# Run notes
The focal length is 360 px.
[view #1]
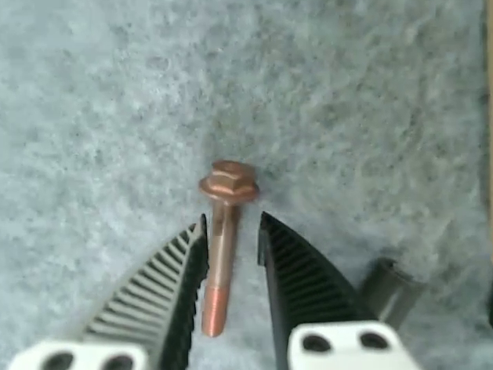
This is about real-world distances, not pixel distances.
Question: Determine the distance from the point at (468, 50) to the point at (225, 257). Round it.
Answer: 0.11 meters.

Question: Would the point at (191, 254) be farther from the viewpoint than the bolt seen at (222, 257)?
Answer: No.

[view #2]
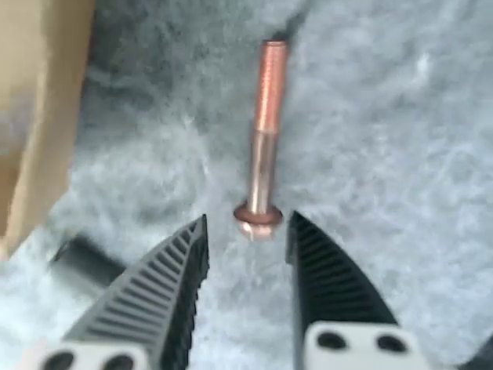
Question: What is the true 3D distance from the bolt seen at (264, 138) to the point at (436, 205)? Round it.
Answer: 0.09 meters.

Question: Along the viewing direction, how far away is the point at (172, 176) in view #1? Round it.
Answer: 0.13 meters.

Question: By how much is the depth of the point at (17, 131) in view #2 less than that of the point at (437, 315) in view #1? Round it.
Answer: 0.02 meters.

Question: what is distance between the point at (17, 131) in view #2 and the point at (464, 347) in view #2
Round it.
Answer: 0.28 meters.

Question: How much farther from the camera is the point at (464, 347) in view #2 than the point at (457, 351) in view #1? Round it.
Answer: 0.07 meters.

